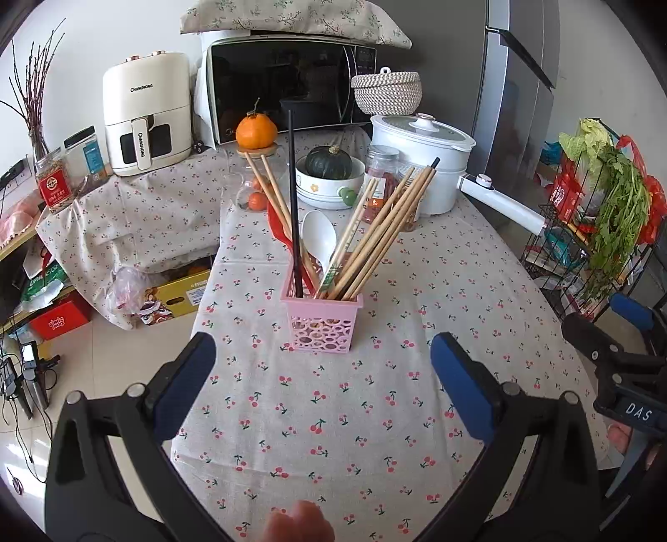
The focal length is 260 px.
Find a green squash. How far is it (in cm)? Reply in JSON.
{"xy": [325, 162], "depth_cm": 48.1}
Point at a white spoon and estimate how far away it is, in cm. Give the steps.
Position in the image: (318, 234)
Edges: (305, 215), (331, 255)
Span in the image = √((331 − 305)² + (255 − 215)²) = 48 px
Actual span ≈ 5.1 cm
Depth = focal length × actual span / span in the image = 260 × 5.1 / 48 = 27.6 cm
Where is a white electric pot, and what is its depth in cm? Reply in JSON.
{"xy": [422, 140], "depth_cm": 39.5}
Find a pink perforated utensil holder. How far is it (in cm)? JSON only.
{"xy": [320, 324], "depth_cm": 25.7}
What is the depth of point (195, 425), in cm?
21.2
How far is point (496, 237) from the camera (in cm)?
47.9
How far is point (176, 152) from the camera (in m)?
0.507
